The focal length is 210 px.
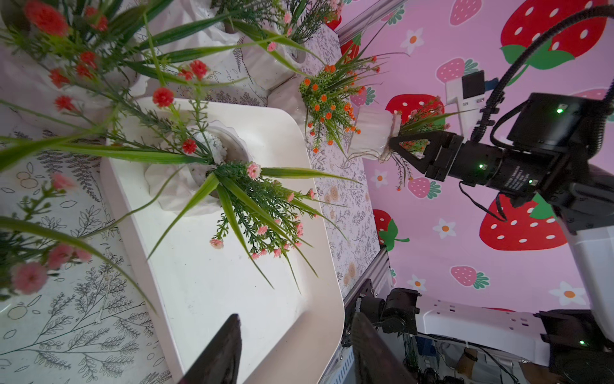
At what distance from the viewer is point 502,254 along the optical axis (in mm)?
608

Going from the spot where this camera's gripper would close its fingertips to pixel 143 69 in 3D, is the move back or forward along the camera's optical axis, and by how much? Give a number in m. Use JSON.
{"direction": "forward", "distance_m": 0.057}

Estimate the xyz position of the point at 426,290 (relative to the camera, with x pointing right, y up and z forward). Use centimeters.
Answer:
(44.0, -29.3, 74.1)

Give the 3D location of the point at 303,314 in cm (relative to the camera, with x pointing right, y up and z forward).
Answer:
(0.8, -19.5, 38.9)

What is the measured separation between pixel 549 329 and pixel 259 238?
1.751 ft

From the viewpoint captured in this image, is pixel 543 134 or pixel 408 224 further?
pixel 408 224

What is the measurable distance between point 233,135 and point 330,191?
1.107ft

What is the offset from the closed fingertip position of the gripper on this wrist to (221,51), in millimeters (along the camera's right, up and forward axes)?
(-56, 149, 57)

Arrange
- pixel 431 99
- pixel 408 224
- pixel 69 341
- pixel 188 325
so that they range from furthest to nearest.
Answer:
pixel 408 224 > pixel 431 99 > pixel 188 325 > pixel 69 341

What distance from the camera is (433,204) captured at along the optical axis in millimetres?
685

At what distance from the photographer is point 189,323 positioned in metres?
0.245

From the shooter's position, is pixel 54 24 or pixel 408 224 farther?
pixel 408 224

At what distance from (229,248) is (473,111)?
381mm

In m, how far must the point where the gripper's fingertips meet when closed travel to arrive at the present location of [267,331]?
0.273

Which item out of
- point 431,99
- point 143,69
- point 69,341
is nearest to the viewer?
point 143,69

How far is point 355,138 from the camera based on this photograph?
0.392 metres

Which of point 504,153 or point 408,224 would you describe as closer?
point 504,153

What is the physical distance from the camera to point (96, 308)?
0.632ft

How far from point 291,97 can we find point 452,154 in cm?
25.8

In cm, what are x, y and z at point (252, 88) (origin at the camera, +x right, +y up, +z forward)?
(-8.2, 18.0, 37.4)

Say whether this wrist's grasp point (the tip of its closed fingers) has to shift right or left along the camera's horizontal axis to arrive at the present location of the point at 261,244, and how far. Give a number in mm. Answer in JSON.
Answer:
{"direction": "left", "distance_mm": 32}

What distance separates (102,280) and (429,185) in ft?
2.549

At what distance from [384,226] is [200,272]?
677 millimetres

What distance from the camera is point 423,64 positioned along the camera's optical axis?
63.0cm

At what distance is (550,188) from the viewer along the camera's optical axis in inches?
10.70

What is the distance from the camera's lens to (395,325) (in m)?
0.479

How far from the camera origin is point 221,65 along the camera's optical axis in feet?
1.082
